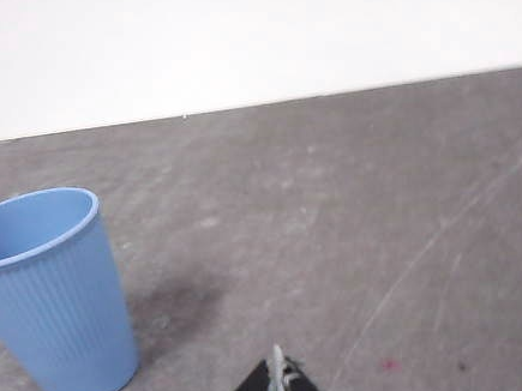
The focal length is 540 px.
Lateral shift needed to align the end effector with the cup (mm)? Format: JSON Count right as positive.
=> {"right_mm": -113}
Along the approach vector, what's the offset from the TCP to the cup (mm)? Format: JSON
=> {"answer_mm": 117}
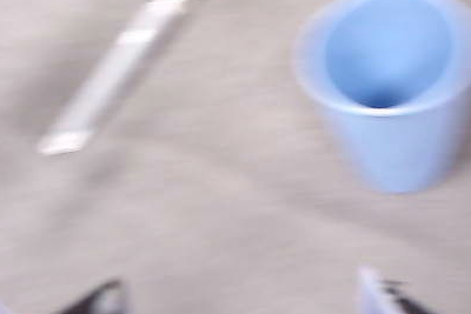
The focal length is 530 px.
Lateral shift needed to align the end effector with the cup (mm)? Format: JSON Count right as positive.
=> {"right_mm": 85}
Along the approach vector, what's the offset from the TCP to the cup (mm)? Format: JSON
=> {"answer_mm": 212}
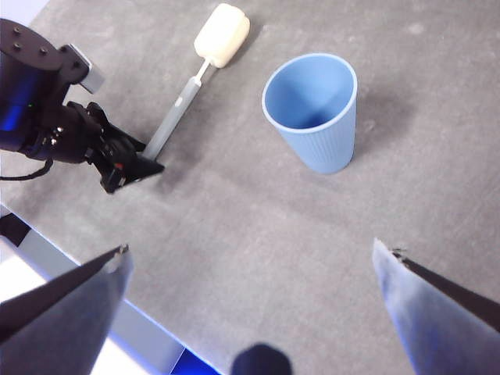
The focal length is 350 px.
Lateral shift needed to align the end effector with the cup (mm)? Format: JSON Count right as positive.
=> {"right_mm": 53}
Along the approach vector, what's the offset from the TCP to the grey handle (mm)? Format: JSON
=> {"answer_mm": 384}
